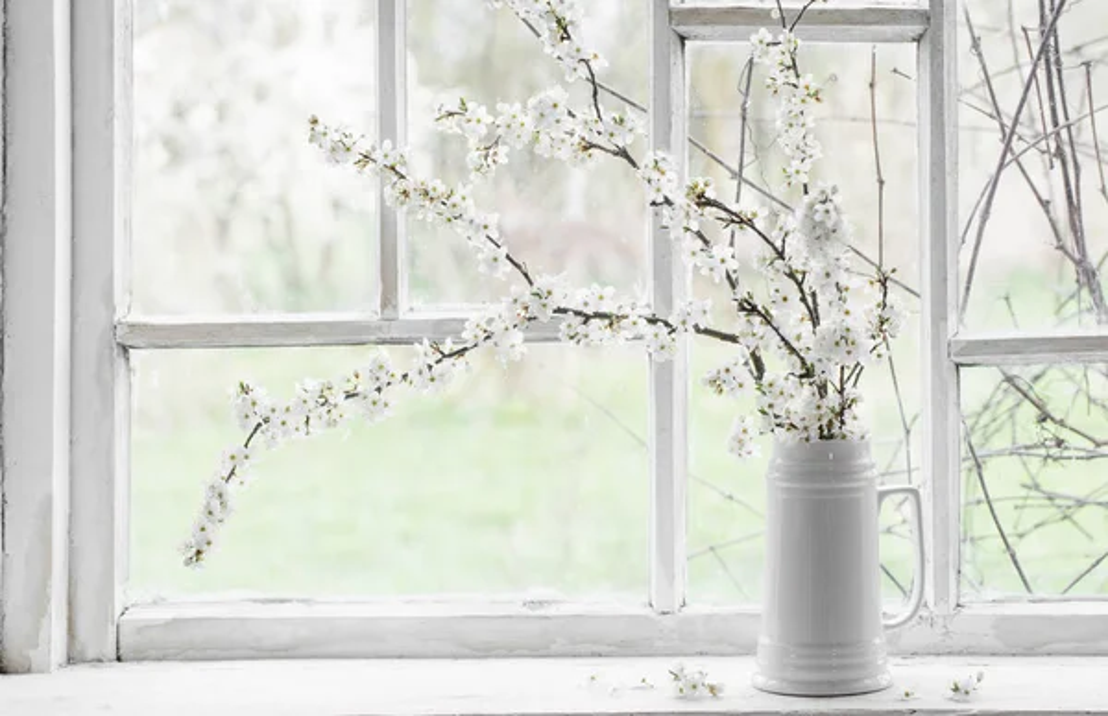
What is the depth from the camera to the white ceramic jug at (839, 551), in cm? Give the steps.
Edges: (849, 439), (833, 696)
Real span across the view ≈ 20.1 cm
Span in pixels = √((849 − 833)² + (696 − 439)²) = 257 px
Focal length ≈ 3080 px
Depth = focal length × real span / span in pixels = 3080 × 20.1 / 257 = 240.9 cm
